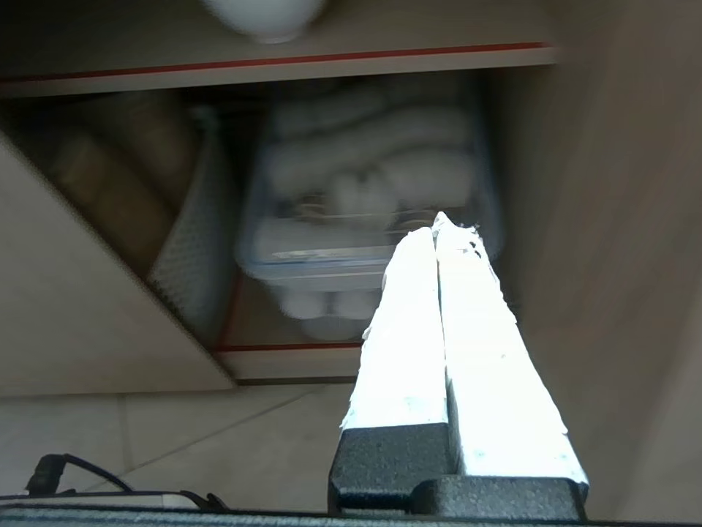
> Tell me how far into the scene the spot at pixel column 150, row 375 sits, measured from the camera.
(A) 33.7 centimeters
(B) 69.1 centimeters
B
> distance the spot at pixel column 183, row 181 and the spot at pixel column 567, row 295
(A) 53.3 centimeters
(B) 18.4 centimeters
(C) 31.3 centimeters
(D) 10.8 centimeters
A
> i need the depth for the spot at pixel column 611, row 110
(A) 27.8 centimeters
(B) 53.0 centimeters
A
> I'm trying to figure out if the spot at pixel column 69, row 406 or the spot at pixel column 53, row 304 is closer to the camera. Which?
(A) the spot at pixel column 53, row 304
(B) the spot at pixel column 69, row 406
A
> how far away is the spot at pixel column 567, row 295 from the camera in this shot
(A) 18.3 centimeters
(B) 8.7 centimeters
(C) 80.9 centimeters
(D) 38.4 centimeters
D
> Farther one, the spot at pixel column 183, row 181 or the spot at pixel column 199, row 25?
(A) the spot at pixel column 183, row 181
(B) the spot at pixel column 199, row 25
A
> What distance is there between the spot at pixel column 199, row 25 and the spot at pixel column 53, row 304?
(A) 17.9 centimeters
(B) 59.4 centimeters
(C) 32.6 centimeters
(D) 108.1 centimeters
C
